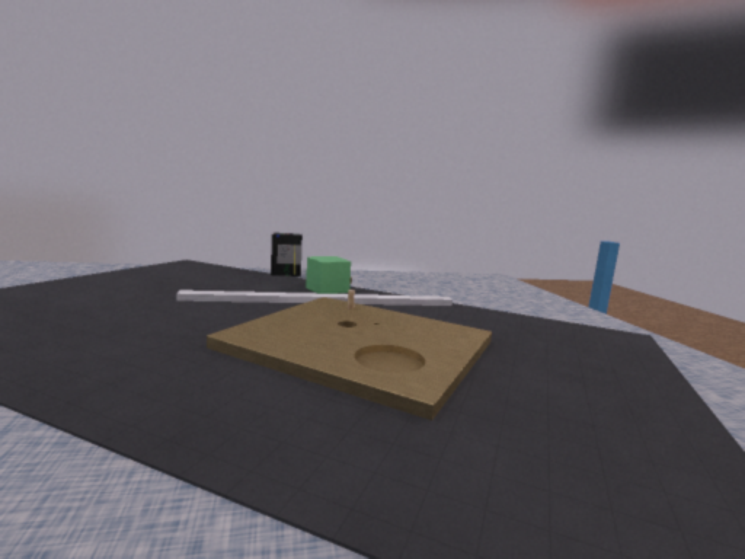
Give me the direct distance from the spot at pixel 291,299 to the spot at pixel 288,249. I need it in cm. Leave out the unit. 13
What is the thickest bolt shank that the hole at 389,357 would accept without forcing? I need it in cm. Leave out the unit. 5
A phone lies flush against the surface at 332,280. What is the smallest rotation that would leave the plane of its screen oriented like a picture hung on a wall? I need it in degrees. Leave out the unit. 0
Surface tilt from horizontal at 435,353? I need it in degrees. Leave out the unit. 0
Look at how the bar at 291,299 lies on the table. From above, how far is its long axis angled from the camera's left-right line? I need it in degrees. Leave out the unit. 10
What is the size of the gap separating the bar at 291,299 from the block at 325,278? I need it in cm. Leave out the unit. 2
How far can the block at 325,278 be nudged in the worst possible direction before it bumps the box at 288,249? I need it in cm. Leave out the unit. 6
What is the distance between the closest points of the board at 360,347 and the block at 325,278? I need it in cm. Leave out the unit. 4
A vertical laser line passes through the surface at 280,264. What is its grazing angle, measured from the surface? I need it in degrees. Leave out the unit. 0
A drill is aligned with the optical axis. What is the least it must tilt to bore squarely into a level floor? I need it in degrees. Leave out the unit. 78
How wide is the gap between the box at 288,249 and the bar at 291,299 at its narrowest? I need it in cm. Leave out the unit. 11
